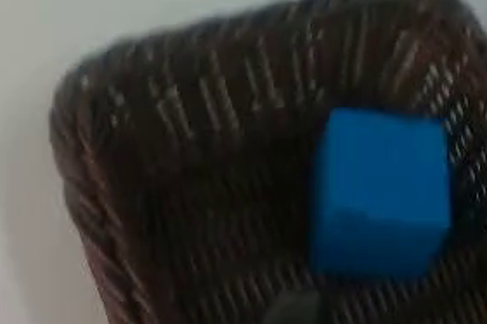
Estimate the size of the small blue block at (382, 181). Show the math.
Physical span ≈ 6.8 cm
Edge pixels: (378, 275), (386, 114)
Apparent span = √((386 − 378)² + (275 − 114)²) = 161 px
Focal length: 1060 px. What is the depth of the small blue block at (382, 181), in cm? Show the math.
Depth = focal length × physical span ÷ apparent span = 1060 × 6.8 ÷ 161 = 44.8 cm
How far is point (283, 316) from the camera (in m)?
0.138
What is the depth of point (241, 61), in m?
0.459
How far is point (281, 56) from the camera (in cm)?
46.8
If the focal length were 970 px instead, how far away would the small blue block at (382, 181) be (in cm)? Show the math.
Depth = focal length × physical span ÷ apparent span = 970 × 6.8 ÷ 161 = 41.0 cm
